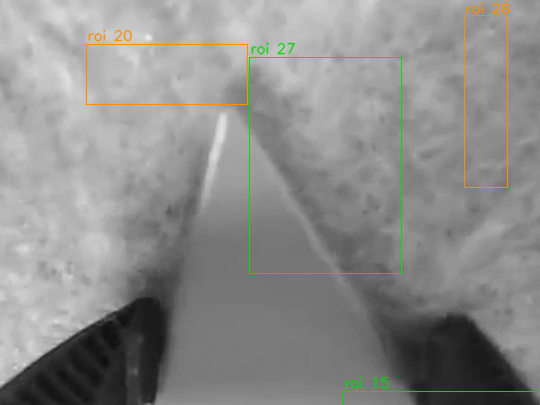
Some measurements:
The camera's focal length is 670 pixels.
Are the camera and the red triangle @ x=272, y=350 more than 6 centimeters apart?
yep
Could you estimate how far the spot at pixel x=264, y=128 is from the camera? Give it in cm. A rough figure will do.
10 centimeters
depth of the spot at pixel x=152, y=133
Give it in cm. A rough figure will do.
10 centimeters
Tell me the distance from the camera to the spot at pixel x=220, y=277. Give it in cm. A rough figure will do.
10 centimeters
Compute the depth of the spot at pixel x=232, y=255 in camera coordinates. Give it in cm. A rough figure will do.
10 centimeters
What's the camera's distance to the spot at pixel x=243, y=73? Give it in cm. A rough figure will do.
10 centimeters
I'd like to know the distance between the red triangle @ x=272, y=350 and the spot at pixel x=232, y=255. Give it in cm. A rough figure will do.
2 centimeters
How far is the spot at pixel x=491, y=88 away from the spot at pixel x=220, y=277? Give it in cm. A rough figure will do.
5 centimeters
